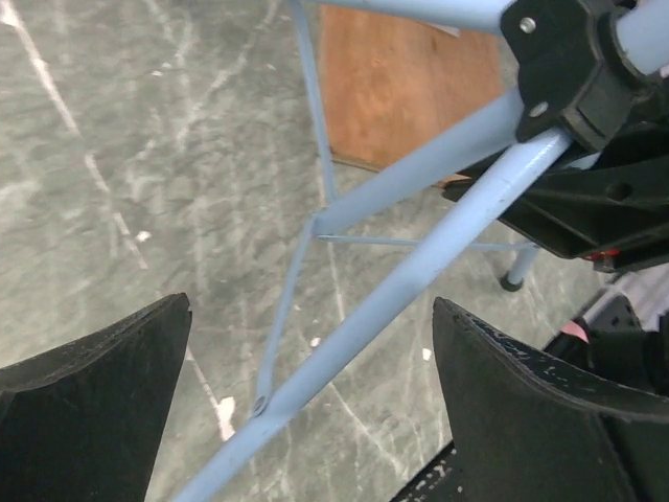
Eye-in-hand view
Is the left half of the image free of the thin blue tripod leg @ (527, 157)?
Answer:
Yes
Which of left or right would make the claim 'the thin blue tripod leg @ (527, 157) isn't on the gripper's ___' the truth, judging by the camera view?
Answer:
Left
